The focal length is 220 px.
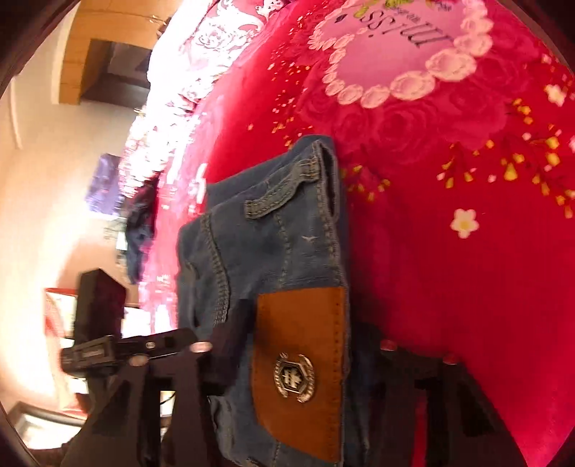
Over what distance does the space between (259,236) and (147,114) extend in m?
0.795

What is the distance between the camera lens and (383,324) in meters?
0.094

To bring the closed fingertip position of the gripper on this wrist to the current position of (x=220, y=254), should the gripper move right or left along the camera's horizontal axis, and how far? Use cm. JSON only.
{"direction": "left", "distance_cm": 4.9}

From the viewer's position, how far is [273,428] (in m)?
0.086

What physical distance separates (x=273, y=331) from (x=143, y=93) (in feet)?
12.110

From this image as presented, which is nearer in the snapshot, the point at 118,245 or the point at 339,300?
the point at 339,300

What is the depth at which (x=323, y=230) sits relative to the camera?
0.316 ft

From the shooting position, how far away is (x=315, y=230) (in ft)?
0.323

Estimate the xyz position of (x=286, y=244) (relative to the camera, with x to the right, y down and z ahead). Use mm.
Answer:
(-3, -1, 112)

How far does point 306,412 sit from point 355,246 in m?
0.085

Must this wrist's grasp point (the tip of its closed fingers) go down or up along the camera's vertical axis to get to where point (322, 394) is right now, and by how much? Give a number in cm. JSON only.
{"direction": "down", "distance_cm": 2.4}

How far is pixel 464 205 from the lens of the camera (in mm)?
72

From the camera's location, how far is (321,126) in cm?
14.3

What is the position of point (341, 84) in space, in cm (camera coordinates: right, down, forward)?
(3.7, -12.3, 13.2)

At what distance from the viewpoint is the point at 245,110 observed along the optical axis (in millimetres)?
251

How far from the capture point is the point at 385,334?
0.092 metres

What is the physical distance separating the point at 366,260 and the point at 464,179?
6.3cm

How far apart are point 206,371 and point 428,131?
0.477ft

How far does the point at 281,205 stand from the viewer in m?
0.111

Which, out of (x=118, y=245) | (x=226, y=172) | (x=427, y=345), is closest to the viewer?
(x=427, y=345)

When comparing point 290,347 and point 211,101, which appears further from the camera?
point 211,101

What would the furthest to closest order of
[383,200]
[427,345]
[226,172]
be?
[226,172] > [383,200] > [427,345]

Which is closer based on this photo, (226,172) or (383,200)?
(383,200)

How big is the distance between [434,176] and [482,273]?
49 mm

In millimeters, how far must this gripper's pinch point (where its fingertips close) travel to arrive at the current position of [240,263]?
43

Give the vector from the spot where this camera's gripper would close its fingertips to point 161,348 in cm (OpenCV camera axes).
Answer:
(-10.3, 4.2, 0.6)

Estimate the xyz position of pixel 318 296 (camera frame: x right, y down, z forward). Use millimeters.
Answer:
(11, 20, 89)
